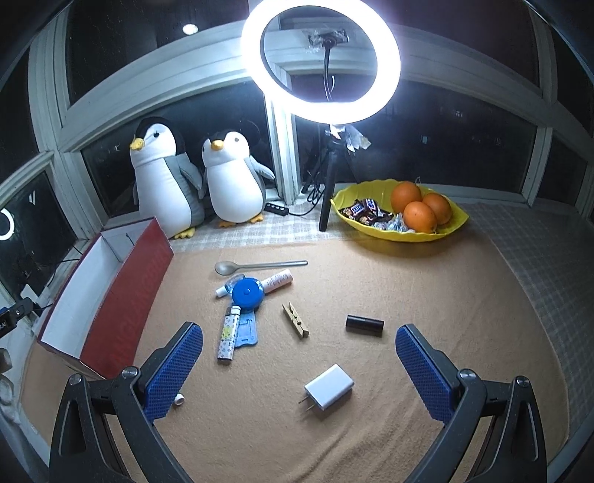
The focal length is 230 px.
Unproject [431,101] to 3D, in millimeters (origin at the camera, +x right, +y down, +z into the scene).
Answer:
(333, -393, 403)

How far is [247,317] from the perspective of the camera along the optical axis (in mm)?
324

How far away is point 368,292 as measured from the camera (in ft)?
1.13

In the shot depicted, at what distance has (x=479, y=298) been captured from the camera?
30.0 cm

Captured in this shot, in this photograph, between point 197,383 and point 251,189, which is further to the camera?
point 251,189

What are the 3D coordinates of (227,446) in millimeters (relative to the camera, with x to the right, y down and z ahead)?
(-83, 220, 193)

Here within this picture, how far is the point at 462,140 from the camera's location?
45.9cm

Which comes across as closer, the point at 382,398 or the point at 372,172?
the point at 382,398

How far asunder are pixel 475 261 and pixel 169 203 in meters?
0.66

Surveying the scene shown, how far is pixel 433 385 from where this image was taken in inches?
2.67

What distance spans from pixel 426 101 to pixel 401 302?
49.3 centimetres

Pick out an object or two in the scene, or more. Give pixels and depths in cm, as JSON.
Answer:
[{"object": "black cylinder", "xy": [364, 325], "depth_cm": 29.1}, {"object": "white tube", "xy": [277, 281], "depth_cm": 35.6}, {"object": "white charger", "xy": [329, 386], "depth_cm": 22.7}, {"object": "round blue case", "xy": [248, 294], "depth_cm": 33.2}, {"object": "spoon", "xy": [256, 266], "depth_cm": 40.2}, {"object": "tan mat", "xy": [427, 297], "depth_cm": 32.2}]

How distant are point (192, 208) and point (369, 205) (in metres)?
0.39

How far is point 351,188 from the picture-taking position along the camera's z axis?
491 millimetres

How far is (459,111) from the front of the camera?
1.322 ft

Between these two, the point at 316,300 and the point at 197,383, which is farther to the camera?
the point at 316,300

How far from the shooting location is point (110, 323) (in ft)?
0.78

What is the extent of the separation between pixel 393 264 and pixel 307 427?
0.29 meters
